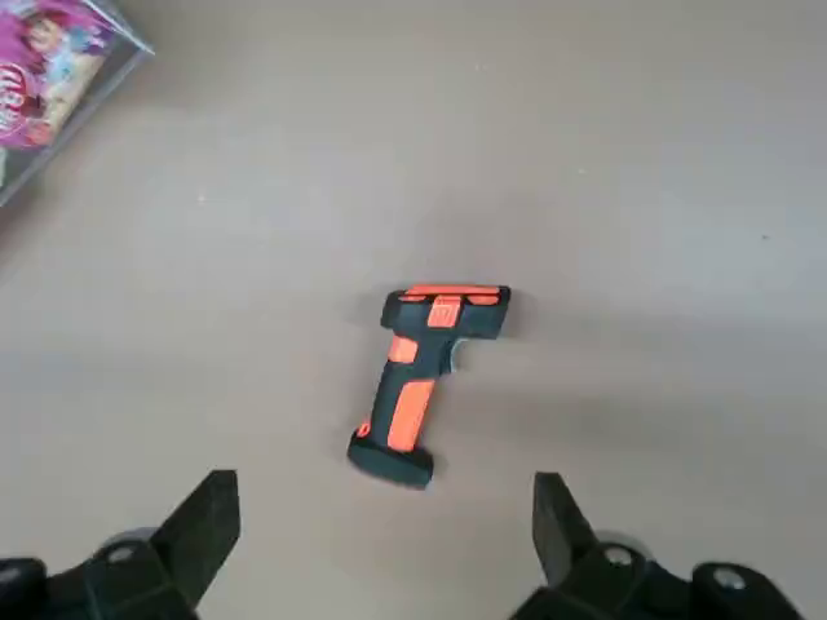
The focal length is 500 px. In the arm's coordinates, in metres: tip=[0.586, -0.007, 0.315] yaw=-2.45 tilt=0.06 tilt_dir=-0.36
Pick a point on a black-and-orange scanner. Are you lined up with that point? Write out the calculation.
Black-and-orange scanner: pixel (429, 319)
Where the gripper would land: (420, 352)
Error right in the image ≈ 0.008 m
Error up in the image ≈ 0.028 m
Image right, in the arm's axes = (cos(yaw), sin(yaw)) = (cos(-2.45), sin(-2.45)) = (-0.770, -0.638)
Image up, in the arm's axes = (-sin(yaw), cos(yaw)) = (0.638, -0.770)
Move = error right × image right + error up × image up = 0.008 × (-0.770, -0.638) + 0.028 × (0.638, -0.770) = (0.012, -0.027) m
New position = tip + move = (0.586, -0.007) + (0.012, -0.027) = (0.598, -0.034) m
Length of the move = √(0.012² + (-0.027)²) = 0.030 m
Lined up (within 0.02 m)? 0.030 ≥ 0.02, so no
